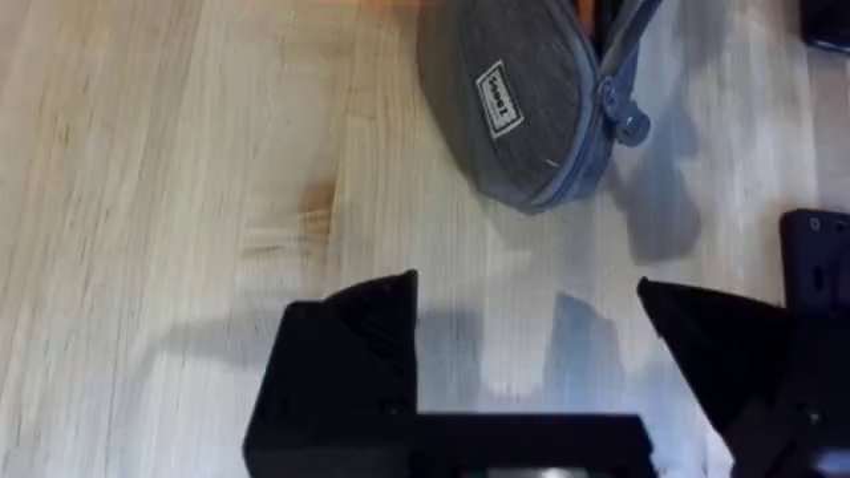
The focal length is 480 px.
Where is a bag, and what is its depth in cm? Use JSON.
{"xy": [535, 108], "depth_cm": 24.4}
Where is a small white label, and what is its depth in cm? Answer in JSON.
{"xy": [506, 118], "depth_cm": 26.0}
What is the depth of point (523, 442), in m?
0.091
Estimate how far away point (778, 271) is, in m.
0.311
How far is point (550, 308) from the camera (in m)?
0.285
